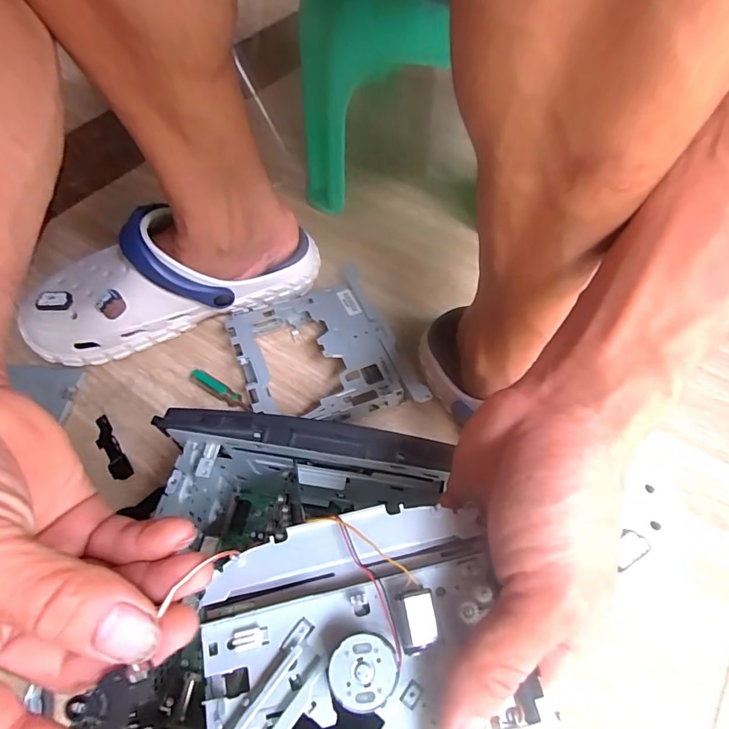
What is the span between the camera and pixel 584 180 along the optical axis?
0.188 meters

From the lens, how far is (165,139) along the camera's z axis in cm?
32.2

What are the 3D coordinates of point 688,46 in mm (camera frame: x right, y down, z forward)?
(94, -90, 139)

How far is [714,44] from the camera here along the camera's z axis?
0.454 ft

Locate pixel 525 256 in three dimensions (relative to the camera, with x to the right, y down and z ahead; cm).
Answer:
(8.3, -5.3, 23.9)

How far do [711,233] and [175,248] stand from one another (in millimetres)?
379

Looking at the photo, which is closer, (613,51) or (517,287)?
(613,51)

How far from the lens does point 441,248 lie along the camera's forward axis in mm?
547

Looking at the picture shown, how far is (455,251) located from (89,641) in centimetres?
49.7

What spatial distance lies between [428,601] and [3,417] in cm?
17.6

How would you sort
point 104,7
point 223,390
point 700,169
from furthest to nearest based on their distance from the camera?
point 223,390 → point 104,7 → point 700,169

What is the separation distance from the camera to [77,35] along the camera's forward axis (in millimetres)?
257

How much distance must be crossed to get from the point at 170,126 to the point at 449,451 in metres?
0.265

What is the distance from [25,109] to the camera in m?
0.234

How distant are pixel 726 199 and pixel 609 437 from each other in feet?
0.338

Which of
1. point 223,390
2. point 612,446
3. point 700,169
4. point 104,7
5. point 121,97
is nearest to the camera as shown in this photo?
point 612,446

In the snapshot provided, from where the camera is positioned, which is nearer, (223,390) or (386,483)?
(386,483)

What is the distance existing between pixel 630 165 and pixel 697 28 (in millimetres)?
46

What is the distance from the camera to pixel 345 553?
7.38 inches

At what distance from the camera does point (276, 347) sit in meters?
0.467

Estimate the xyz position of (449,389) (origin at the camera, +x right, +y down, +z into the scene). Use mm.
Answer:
(71, 24, 373)

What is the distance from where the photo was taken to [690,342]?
0.170 metres
